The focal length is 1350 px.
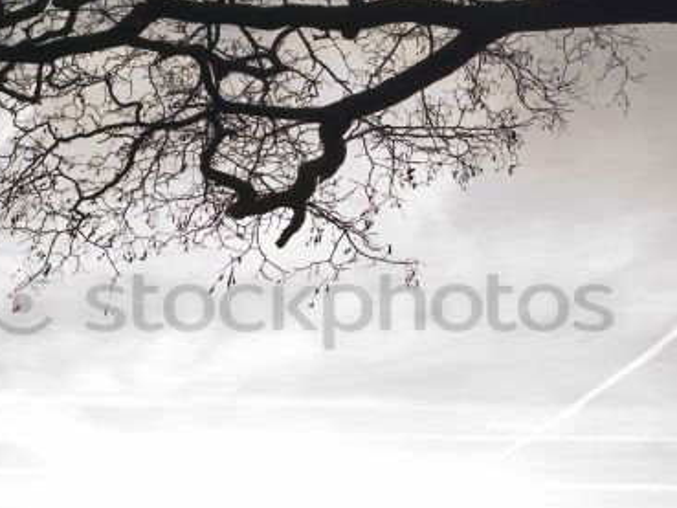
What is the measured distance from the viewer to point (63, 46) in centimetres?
1150

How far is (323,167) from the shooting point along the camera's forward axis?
1180 centimetres

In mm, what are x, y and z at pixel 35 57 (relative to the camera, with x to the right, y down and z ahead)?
(-2566, -1659, 11447)

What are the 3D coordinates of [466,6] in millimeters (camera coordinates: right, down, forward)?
(1010, -1951, 10789)

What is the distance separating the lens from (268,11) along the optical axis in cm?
1096

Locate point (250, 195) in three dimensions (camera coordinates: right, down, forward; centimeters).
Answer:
(-78, -51, 1191)

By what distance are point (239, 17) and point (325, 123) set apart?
1209 millimetres

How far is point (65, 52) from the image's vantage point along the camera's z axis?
11.5 m

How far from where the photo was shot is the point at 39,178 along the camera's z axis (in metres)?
12.6

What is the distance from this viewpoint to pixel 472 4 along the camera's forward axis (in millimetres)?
10901

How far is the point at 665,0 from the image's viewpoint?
1035 centimetres

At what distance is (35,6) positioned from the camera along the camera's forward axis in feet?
39.0

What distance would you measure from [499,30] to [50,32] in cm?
403

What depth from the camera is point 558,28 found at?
1099 centimetres
